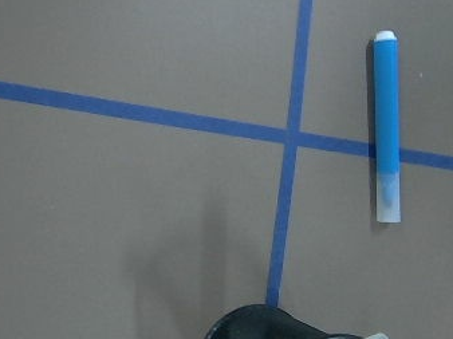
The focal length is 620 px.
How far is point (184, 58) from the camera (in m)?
0.397
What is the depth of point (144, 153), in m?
0.389
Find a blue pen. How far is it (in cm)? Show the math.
Position in the image: (385, 40)
Edges: (385, 31), (389, 221)
Apparent size = sqrt((389 - 385)**2 + (221 - 31)**2) = 190 px
Physical size ~ 13.1 cm
Distance from the camera = focal length * physical size / apparent size = 620 * 13.1 / 190 = 42.7 cm
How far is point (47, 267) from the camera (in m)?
0.371
